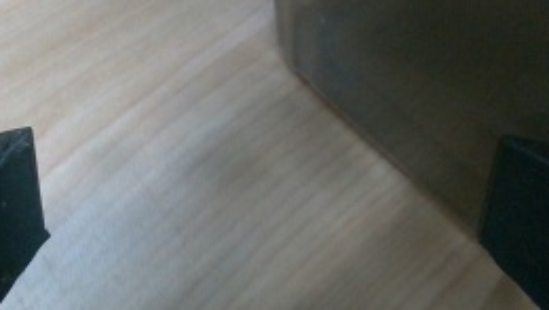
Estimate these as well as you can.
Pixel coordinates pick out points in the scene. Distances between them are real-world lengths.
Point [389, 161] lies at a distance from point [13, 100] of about 13cm.
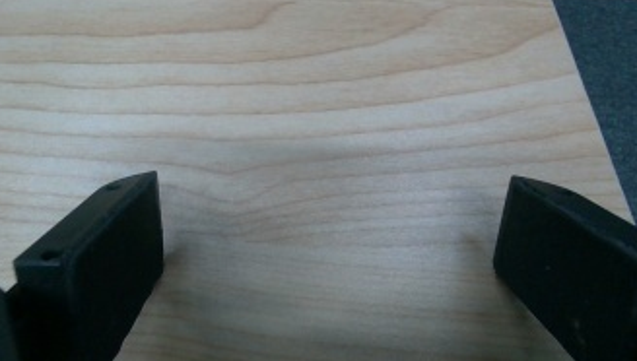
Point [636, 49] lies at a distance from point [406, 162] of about 119cm.
